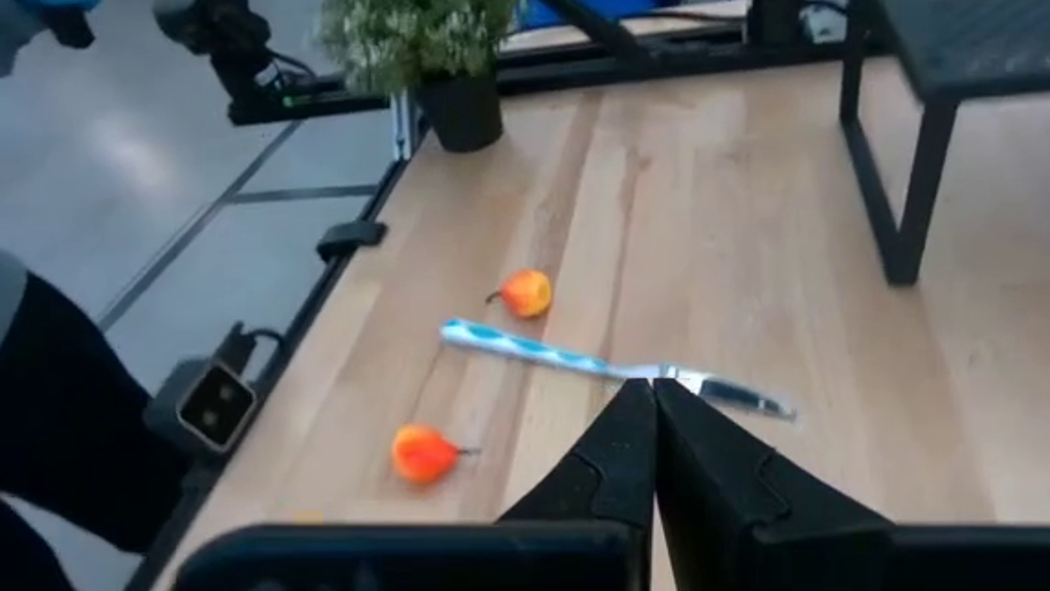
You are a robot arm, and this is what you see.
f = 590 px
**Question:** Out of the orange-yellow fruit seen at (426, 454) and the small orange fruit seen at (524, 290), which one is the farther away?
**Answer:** the small orange fruit

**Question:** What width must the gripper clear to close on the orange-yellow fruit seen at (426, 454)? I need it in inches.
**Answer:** roughly 1.4 inches

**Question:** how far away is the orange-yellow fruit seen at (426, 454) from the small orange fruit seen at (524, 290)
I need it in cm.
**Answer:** roughly 12.4 centimeters

